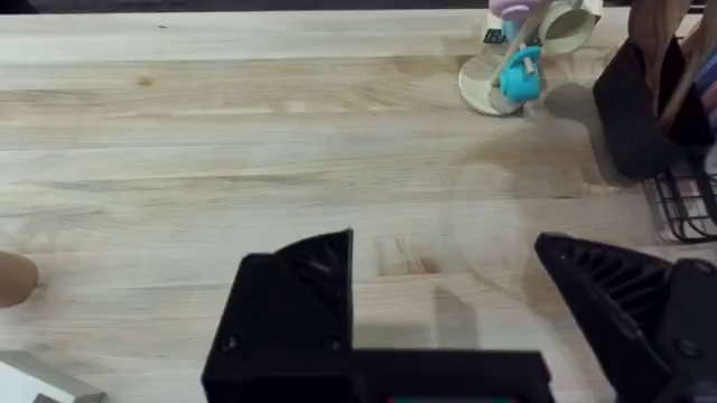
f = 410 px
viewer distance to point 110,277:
48.0 cm
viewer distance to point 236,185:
52.5 cm
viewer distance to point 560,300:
48.7 cm
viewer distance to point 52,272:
48.0 cm
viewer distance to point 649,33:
40.5 cm
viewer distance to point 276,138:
55.0 cm
